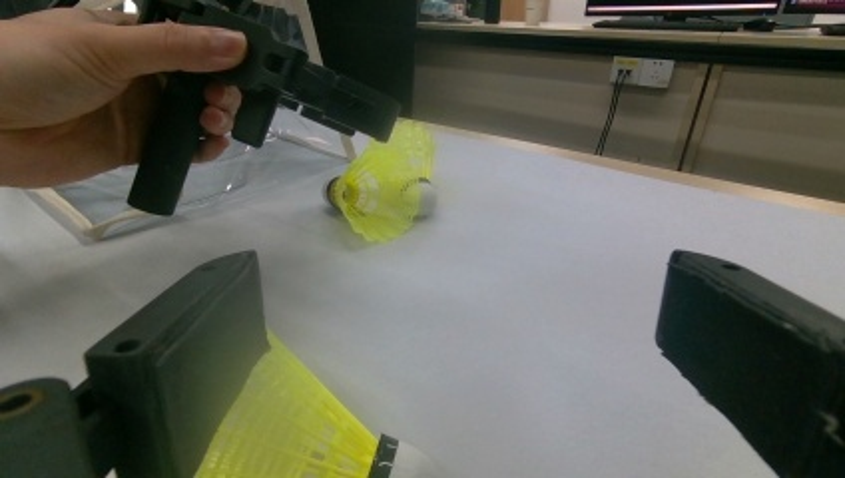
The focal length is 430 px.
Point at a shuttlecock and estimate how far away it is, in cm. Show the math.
Location: (383, 196)
Edges: (364, 150), (422, 216)
Apparent size = √((422 - 364)² + (216 - 150)²) = 88 px
True size ≈ 6.6 cm
Distance = focal length × true size / apparent size = 430 × 6.6 / 88 = 32.2 cm
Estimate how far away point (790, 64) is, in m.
1.15
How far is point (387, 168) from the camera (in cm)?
33.7
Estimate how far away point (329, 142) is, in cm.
47.8
